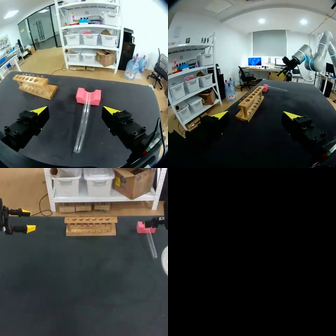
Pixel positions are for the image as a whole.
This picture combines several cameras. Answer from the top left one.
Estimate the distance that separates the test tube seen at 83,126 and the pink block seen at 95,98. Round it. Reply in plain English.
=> Roughly 0.1 m in a straight line.
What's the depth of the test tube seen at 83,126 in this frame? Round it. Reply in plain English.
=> I'd say 0.2 m.
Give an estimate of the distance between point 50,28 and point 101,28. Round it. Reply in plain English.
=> Just about 2.6 m.
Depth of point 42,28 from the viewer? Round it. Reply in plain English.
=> It's roughly 2.4 m from the lens.
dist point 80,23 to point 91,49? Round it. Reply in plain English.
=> 0.7 m
